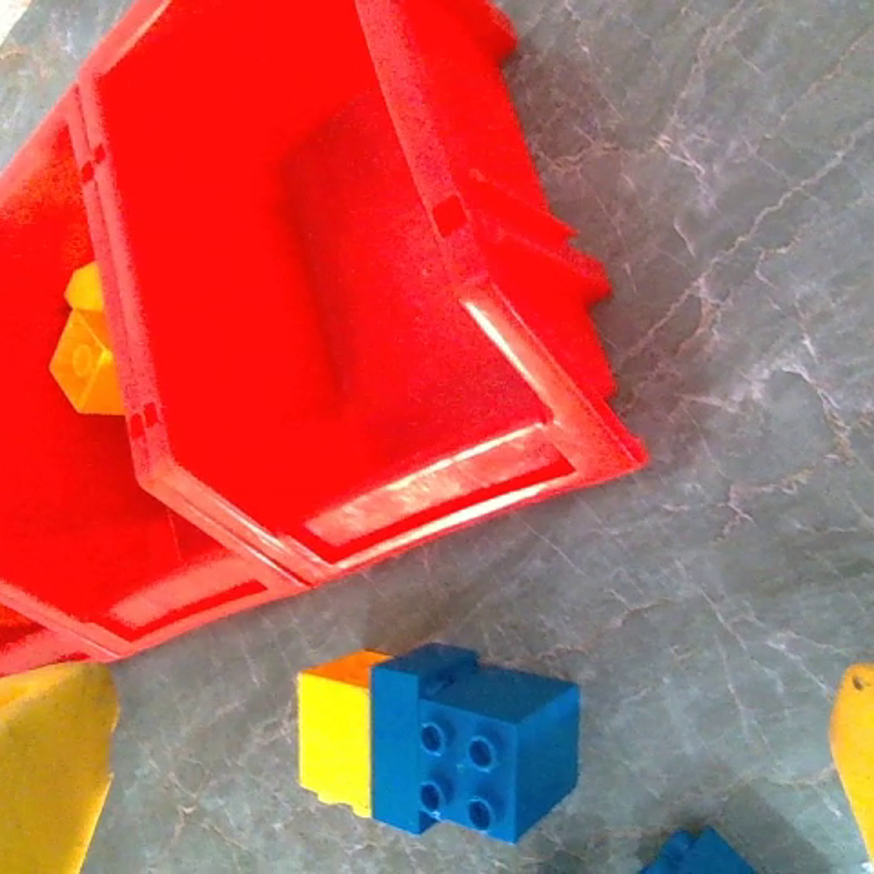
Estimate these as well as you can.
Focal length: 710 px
<question>Would you say my fingertips are to the left of the yellow brick seen at (334, 727)?</question>
<answer>Nope.</answer>
<question>Seen from the wrist camera, is moving the yellow brick seen at (334, 727) toward the blue four-stud brick seen at (476, 738) a move to the right or to the left?</question>
<answer>right</answer>
